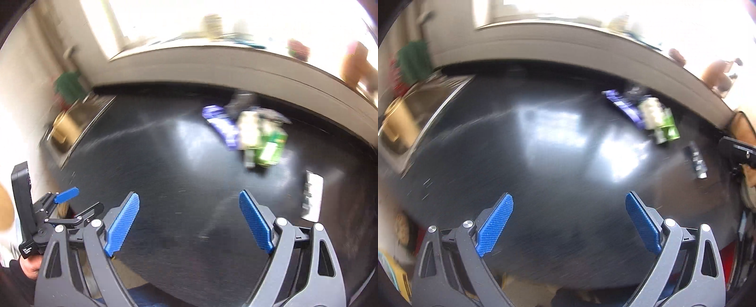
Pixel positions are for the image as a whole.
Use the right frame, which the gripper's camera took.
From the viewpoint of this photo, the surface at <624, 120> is 0.328m away.
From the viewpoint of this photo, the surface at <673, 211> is 0.215m away.
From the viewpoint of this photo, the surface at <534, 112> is 0.301m away.
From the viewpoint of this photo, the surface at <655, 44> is 0.287m away.
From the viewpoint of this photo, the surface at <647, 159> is 0.275m away.
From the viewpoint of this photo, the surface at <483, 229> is 0.064m away.
